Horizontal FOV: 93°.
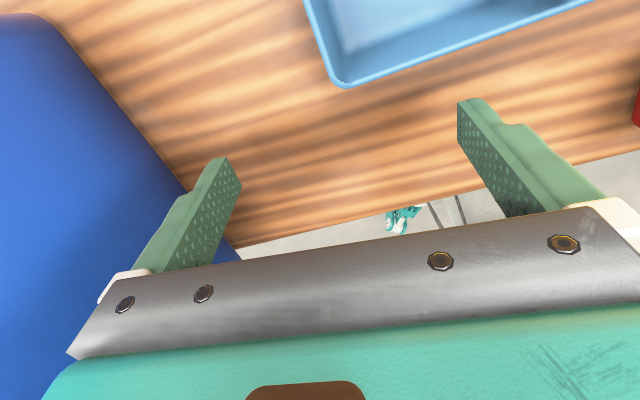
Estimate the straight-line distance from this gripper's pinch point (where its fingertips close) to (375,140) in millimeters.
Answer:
47

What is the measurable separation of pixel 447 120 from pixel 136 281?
17.0cm

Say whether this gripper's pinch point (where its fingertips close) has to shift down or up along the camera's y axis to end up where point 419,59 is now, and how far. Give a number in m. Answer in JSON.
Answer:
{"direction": "up", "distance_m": 0.032}

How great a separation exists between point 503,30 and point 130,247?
0.624 ft

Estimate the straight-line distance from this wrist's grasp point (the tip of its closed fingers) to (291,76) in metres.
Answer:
0.051

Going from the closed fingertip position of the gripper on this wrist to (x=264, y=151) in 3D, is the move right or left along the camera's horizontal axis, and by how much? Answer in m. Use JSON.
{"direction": "left", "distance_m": 0.044}

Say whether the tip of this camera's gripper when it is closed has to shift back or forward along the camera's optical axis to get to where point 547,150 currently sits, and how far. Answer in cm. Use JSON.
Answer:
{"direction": "back", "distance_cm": 5.7}

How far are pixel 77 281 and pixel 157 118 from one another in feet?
0.335

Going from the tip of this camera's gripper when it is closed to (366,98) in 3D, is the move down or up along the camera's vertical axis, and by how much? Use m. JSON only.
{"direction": "up", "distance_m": 0.032}

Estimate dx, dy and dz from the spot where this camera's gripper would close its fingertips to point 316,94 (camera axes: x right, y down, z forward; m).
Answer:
(-0.011, -0.034, 0.021)

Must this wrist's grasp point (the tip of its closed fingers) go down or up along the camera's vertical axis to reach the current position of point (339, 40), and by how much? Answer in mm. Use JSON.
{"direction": "up", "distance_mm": 52}

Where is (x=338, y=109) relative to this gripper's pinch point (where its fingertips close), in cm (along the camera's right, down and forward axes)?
(0.2, -2.7, 2.6)

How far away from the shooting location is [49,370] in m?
0.105

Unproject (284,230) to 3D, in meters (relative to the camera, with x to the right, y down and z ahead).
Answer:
(-0.028, 0.024, 0.239)

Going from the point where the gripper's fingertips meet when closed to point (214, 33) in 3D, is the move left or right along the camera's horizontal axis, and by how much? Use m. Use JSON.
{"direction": "left", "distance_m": 0.062}

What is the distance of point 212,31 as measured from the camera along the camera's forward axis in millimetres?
154

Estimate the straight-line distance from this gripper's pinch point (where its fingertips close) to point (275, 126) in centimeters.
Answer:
5.3

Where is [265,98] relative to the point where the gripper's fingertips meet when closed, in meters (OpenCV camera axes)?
(-0.040, -0.033, 0.024)

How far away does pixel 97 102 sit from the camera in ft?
0.528

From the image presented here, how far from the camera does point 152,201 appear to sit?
177mm
